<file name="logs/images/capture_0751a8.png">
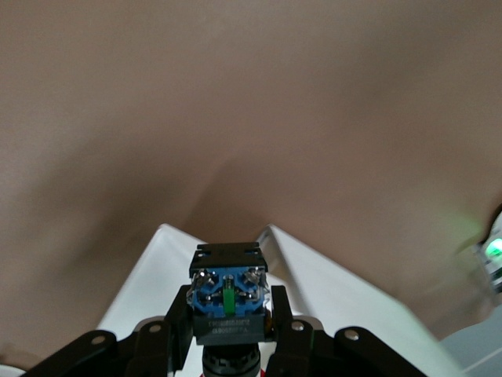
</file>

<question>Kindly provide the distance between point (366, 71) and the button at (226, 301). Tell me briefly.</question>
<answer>About 424 millimetres, straight-line.</answer>
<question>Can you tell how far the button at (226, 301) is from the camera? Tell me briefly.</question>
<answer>130 millimetres or so.</answer>
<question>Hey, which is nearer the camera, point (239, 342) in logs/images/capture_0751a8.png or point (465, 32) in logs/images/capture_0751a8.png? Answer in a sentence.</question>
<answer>It looks like point (239, 342) in logs/images/capture_0751a8.png is nearer.</answer>
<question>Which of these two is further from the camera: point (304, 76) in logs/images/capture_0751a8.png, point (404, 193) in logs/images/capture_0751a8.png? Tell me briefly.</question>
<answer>Point (404, 193) in logs/images/capture_0751a8.png, I'd say.</answer>
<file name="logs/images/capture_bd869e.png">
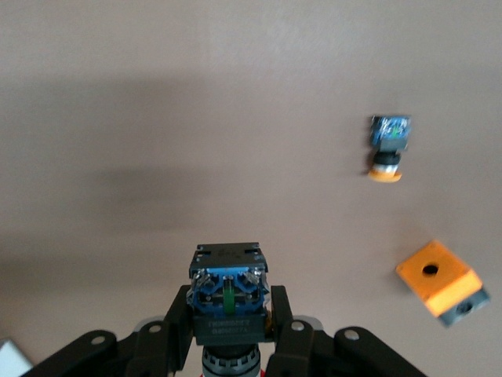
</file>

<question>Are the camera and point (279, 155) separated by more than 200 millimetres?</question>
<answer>Yes</answer>
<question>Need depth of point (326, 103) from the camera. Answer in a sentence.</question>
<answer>Its depth is about 354 millimetres.</answer>
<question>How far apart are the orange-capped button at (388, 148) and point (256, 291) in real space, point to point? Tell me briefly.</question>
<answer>Roughly 286 millimetres.</answer>
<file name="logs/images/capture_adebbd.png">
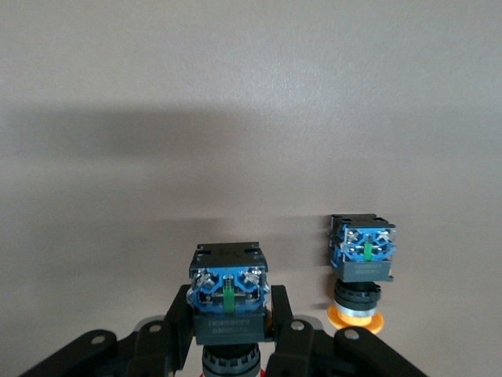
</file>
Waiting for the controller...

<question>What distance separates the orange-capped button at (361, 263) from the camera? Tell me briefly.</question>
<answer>About 190 millimetres from the camera.</answer>
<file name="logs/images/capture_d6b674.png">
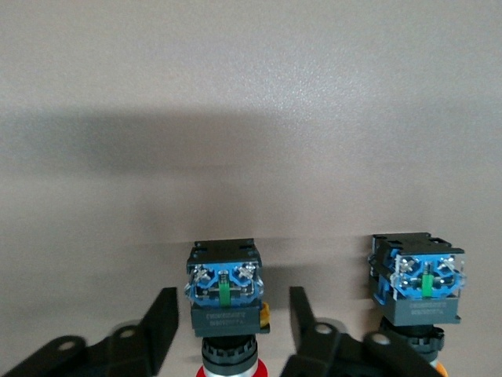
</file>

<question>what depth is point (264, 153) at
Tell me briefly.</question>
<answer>149 millimetres or so.</answer>
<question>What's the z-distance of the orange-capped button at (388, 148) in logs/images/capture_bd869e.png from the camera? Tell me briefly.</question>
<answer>Estimated at 354 millimetres.</answer>
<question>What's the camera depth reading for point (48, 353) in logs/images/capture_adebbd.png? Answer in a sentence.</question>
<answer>Point (48, 353) in logs/images/capture_adebbd.png sits about 217 millimetres away.</answer>
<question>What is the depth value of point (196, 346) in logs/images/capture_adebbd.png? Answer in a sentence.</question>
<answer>I'd say 227 millimetres.</answer>
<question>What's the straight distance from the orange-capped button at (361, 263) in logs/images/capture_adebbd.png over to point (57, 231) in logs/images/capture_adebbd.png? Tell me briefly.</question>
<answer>Around 196 millimetres, point to point.</answer>
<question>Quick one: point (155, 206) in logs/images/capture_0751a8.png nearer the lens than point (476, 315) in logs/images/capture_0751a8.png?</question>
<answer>Yes</answer>
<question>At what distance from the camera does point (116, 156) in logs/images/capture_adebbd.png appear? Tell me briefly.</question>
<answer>Close to 187 millimetres.</answer>
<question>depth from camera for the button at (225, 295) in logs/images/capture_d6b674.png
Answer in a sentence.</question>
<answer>It's about 135 millimetres away.</answer>
